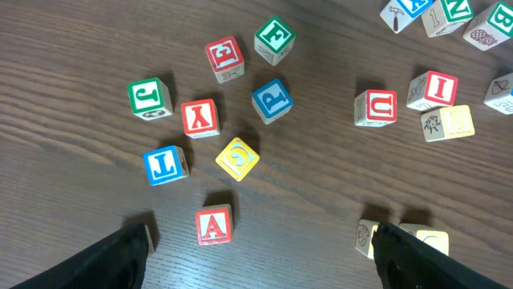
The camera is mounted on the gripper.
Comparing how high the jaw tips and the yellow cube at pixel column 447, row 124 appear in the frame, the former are lower.
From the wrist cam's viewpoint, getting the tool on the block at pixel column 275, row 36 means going up.
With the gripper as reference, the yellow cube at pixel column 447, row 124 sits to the right.
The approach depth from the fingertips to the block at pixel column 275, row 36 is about 20.1 centimetres.
